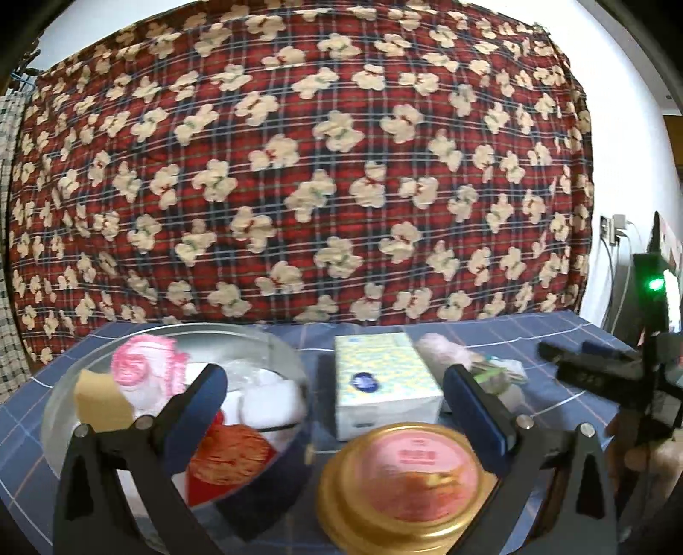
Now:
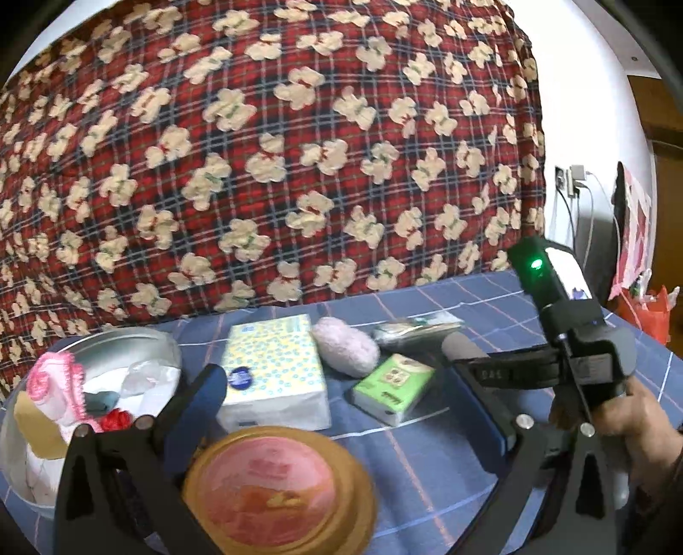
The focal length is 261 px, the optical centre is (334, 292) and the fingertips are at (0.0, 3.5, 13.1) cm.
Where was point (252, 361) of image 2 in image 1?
[371, 368]
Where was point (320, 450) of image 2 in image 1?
[456, 440]
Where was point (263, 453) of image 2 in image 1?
[409, 443]
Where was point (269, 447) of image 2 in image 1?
[413, 439]
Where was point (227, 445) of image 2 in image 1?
[374, 439]
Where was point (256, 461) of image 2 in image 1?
[405, 450]
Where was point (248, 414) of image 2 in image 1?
[368, 415]
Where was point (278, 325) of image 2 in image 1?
[384, 340]
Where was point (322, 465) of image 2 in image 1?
[461, 451]
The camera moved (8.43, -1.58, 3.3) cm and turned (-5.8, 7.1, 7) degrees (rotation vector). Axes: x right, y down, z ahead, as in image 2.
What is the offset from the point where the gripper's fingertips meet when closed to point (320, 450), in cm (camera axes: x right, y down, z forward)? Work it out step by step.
Same point in image 1: (456, 440)
Lens distortion: too large to triangulate
Depth by eye: about 13.3 cm
Right of the camera: about -0.8 cm
Down from the camera: about 9.3 cm
Offset = (right, down, depth) - fingertips = (-0.8, 9.3, 13.3) - (0.0, 3.5, 13.1) = (-0.8, 5.8, 0.2) cm
Is that point where the fingertips would close? no
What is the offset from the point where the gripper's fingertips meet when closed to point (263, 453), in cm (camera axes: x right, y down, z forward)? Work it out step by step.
Same point in image 1: (409, 443)
Lens distortion: too large to triangulate
Depth by eye: about 13.0 cm
Right of the camera: about -4.2 cm
Down from the camera: about 9.5 cm
Offset = (right, down, depth) - fingertips = (-4.2, 9.5, 13.0) - (0.0, 3.5, 13.1) = (-4.2, 6.0, -0.1) cm
Is that point where the fingertips would close? no
